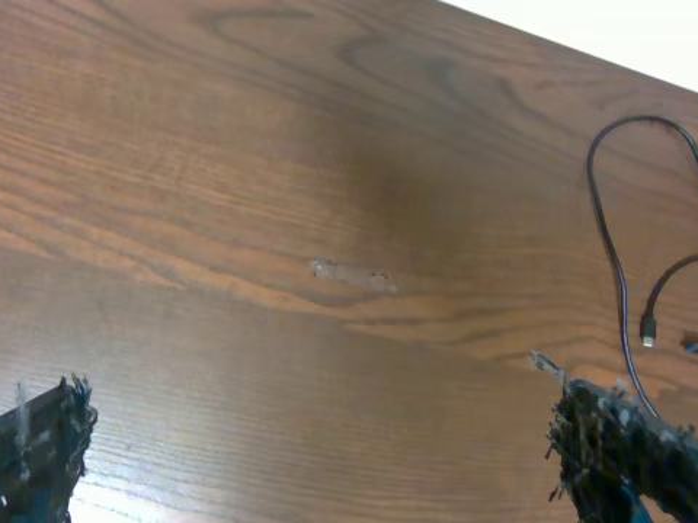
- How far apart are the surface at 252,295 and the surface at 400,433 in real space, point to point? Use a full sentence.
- From the surface at 252,295 to the surface at 400,433 it is 17.4 cm.
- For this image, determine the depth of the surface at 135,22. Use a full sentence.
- The depth of the surface at 135,22 is 40.6 cm.
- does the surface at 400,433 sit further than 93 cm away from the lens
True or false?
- false
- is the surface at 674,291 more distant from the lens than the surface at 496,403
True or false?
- true
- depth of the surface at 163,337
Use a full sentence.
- Measured from the camera, the surface at 163,337 is 37.1 cm away.
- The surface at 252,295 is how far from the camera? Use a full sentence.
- The range from the camera to the surface at 252,295 is 39.5 cm.
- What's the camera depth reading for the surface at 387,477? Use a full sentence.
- The surface at 387,477 lies at roughly 40.2 cm from the camera.
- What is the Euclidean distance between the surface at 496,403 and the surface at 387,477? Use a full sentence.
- The distance from the surface at 496,403 to the surface at 387,477 is 12.0 cm.
